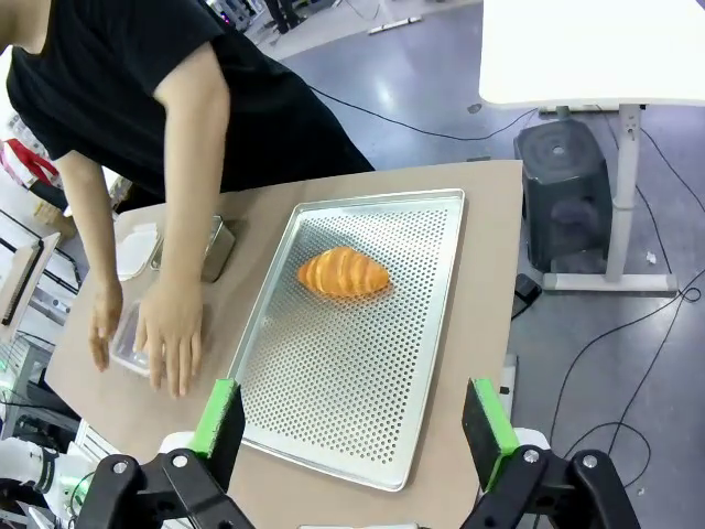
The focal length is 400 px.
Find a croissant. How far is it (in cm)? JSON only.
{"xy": [343, 271], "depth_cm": 52.9}
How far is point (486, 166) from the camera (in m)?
0.564
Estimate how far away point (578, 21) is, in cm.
65.9
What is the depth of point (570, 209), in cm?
114.6
